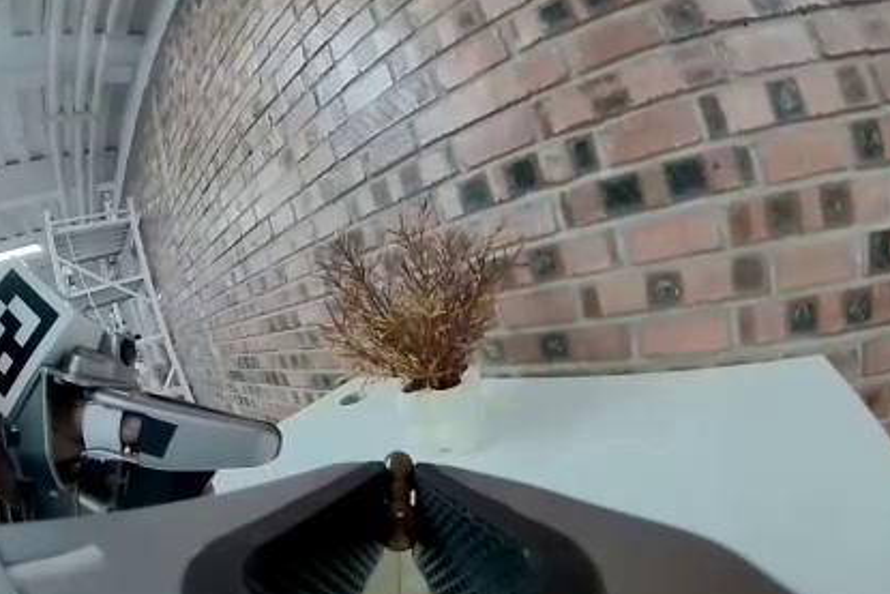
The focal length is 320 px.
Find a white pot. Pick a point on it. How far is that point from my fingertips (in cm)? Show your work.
Where the fingertips would meet: pixel (383, 461), depth ≈ 10.7 cm
White pot: pixel (440, 419), depth ≈ 33.8 cm
Forward = object depth - fingertip depth = 33.8 - 10.7 = 23.1 cm
Right of the fingertips ≈ 4.8 cm
Down from the fingertips ≈ 6.6 cm
Total distance = sqrt(forward^2 + right^2 + down^2) = sqrt(23.1^2 + 4.8^2 + 6.6^2) = 24.5 cm
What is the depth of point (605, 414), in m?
0.316
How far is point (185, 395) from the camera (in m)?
2.007
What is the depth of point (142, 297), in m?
1.935
